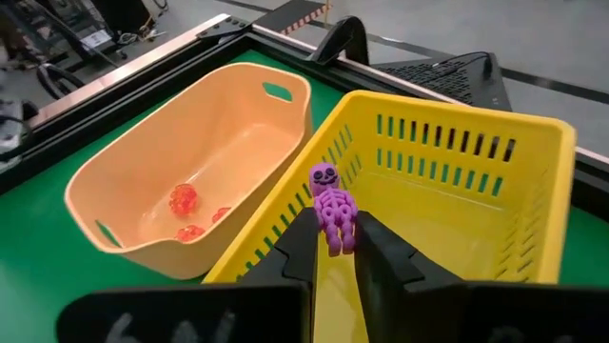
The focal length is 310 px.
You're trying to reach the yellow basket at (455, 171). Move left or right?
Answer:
Right.
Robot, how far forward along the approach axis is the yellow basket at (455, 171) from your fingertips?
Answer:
2.9 in.
